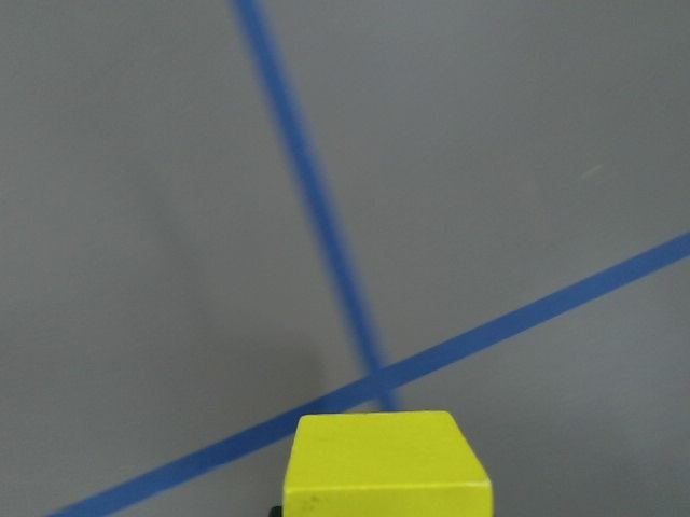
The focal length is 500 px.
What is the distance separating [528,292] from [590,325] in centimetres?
3.4

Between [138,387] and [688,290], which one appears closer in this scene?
[138,387]

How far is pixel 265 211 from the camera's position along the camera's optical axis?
212mm

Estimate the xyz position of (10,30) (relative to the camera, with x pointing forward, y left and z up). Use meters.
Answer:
(0.197, 0.133, 0.092)

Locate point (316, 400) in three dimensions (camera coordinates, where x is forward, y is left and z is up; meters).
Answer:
(0.216, 0.012, -0.060)

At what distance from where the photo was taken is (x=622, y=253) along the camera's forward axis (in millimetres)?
234

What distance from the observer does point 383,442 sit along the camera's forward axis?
138 mm

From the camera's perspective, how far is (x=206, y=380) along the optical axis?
0.689 feet

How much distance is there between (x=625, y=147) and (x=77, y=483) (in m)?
0.28

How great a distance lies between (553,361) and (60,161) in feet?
0.75

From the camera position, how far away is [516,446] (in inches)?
8.99

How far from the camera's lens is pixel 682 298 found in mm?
238

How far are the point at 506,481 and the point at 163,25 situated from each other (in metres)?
0.25

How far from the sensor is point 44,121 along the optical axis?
200 millimetres

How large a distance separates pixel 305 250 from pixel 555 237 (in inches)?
4.51

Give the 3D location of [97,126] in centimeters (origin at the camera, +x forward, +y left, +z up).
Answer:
(20.3, 10.0, 5.5)

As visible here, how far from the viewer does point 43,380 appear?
202 millimetres

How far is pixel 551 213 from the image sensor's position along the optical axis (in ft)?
0.75

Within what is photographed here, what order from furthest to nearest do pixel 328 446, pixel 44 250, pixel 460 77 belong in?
1. pixel 460 77
2. pixel 44 250
3. pixel 328 446

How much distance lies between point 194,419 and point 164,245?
7.4 centimetres

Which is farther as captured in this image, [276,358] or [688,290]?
[688,290]

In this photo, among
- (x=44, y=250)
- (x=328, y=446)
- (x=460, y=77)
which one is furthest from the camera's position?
(x=460, y=77)

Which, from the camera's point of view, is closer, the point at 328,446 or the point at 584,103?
the point at 328,446
